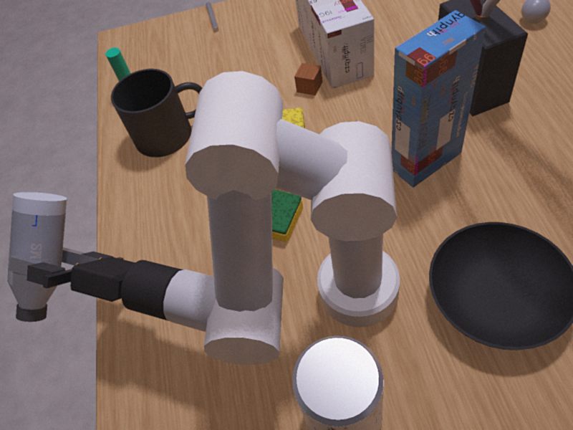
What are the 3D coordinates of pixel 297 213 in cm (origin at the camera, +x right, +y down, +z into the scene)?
(1.4, -0.1, 65.2)

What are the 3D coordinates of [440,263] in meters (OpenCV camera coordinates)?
(0.166, 0.052, 0.576)

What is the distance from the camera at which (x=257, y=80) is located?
391mm

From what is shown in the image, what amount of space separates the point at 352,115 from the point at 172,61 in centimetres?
32.3

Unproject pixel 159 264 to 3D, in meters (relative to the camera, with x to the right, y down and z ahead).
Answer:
(-0.122, 0.048, 0.512)

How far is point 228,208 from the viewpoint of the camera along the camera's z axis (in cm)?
40.1

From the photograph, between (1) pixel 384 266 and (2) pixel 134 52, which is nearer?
(1) pixel 384 266

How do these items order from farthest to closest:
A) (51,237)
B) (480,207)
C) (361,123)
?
(480,207)
(51,237)
(361,123)

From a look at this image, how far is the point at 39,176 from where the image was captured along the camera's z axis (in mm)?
1935

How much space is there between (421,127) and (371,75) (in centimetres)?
23.4

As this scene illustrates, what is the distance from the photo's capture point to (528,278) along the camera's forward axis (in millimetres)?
571

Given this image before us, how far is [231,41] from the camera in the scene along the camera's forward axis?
2.902 feet

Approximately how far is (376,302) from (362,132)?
20.0 centimetres

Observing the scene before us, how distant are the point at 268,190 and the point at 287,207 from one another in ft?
0.833

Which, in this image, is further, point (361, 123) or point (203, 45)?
point (203, 45)

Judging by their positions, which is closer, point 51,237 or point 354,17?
point 51,237

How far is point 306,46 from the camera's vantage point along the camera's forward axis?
850 mm

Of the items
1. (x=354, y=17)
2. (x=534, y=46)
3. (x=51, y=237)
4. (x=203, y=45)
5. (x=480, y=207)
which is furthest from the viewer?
(x=203, y=45)

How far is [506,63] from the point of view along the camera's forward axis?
0.658 meters

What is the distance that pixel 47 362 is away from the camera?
1509mm

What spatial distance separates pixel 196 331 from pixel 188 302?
0.424 ft

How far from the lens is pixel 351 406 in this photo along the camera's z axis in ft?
1.371

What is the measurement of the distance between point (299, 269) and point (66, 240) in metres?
1.346
